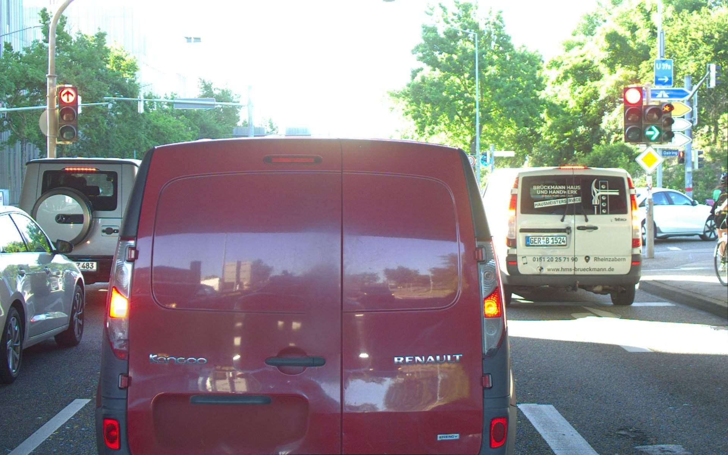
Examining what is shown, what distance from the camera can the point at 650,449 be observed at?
26.3 feet

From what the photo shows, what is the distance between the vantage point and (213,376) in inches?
199

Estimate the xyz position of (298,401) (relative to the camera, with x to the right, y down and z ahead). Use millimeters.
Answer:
(-245, 691, 5061)

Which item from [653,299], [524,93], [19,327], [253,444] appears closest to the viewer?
[253,444]

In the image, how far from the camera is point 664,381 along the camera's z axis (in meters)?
10.9

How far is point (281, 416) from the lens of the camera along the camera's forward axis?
5087 mm

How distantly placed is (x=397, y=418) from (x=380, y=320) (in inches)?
15.1

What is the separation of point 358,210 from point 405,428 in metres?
0.87

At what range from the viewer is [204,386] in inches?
200

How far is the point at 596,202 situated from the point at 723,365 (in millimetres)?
4971

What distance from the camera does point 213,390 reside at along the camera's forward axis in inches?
199

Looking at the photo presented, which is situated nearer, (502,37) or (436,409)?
(436,409)

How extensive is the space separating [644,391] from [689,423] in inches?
57.1

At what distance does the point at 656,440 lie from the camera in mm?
8292

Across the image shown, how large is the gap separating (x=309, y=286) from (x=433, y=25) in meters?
70.7

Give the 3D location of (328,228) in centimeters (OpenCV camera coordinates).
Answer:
(-13, 2, 509)

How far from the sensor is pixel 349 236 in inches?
200

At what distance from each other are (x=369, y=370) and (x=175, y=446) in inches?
31.8

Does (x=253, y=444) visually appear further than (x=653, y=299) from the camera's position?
No

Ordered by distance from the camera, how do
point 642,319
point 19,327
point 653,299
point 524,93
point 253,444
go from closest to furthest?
point 253,444 < point 19,327 < point 642,319 < point 653,299 < point 524,93

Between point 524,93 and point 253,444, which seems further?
point 524,93

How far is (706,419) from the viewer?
899cm

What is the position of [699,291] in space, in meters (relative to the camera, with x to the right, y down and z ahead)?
(4.80, 0.96, 18.46)
